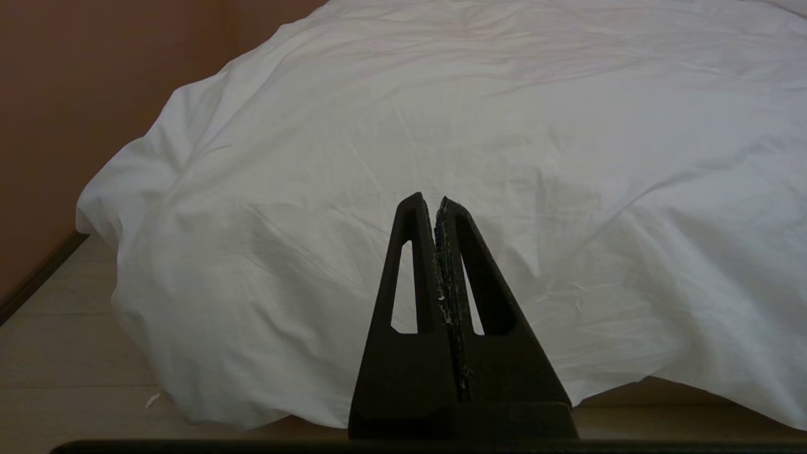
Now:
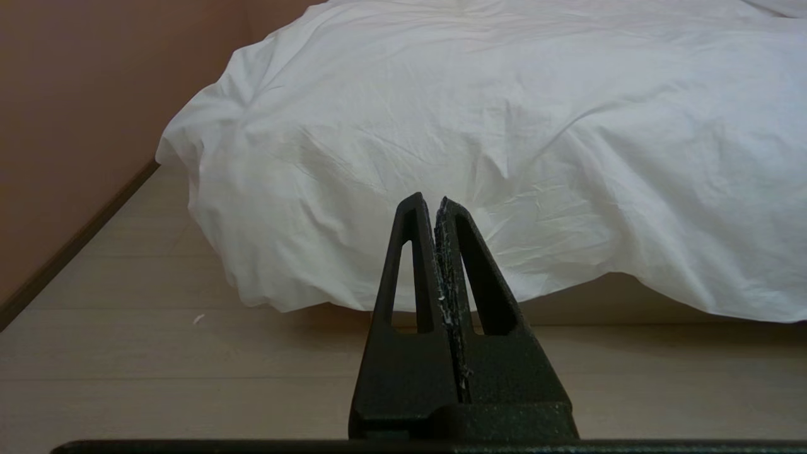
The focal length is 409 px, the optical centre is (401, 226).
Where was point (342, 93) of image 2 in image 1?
[309, 156]
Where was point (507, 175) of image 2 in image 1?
[538, 273]
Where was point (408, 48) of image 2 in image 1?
[401, 91]
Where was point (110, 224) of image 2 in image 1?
[61, 271]
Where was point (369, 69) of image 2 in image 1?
[348, 120]
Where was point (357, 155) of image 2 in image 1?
[330, 244]
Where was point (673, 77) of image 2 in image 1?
[763, 132]
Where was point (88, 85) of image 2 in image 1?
[31, 112]
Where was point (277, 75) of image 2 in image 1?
[223, 130]
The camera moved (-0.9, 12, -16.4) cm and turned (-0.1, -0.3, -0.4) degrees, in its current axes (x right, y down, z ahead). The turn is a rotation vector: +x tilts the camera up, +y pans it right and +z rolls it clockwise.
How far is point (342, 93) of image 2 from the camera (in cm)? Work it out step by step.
Same point in image 1: (309, 156)
Lens distortion: small
Without the rotation = (309, 156) rotated by (0.1, 0.3, 0.4) degrees = (312, 155)
Disparity in y = 155 - 93 = 62 px
Pixels from centre = 155 - 226 = -71 px
Depth = (focal length * move down - pixels from centre * move ahead) / disparity = (409 * 12 - (-71) * (-16.4)) / 62 = (4908 - 1164.4) / 62 = 3743.6 / 62 = 60.4 cm
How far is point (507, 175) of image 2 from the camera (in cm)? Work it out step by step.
Same point in image 1: (538, 273)
Lens distortion: small
Without the rotation = (538, 273) rotated by (0.1, 0.3, 0.4) degrees = (540, 273)
Disparity in y = 273 - 175 = 98 px
Pixels from centre = 273 - 226 = 47 px
Depth = (focal length * move down - pixels from centre * move ahead) / disparity = (409 * 12 - 47 * (-16.4)) / 98 = (4908 - (-770.8)) / 98 = 5678.8 / 98 = 57.9 cm
